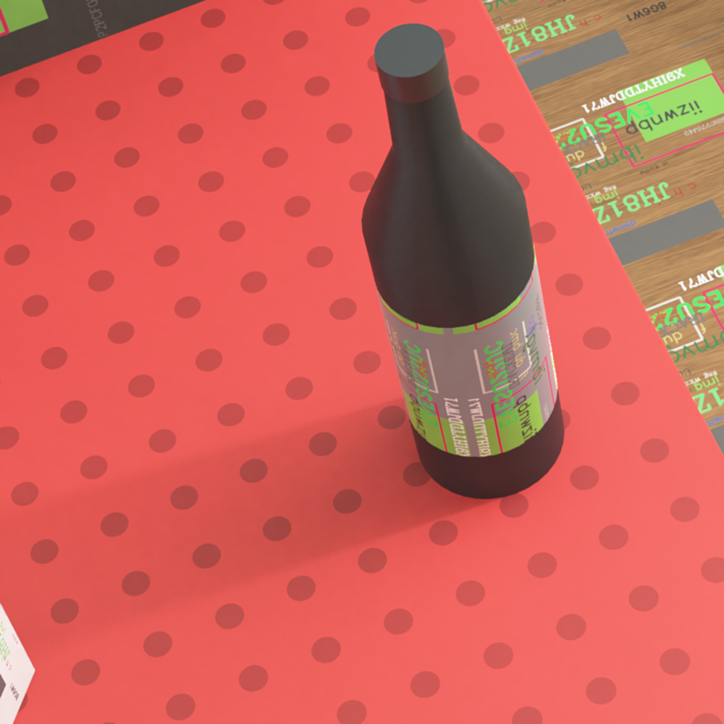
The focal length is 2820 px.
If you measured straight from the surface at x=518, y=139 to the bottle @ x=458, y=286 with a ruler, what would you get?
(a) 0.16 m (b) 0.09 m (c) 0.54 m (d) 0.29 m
d
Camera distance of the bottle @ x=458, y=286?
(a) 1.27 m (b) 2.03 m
a
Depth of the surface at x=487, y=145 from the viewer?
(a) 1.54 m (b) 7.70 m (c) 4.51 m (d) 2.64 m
a
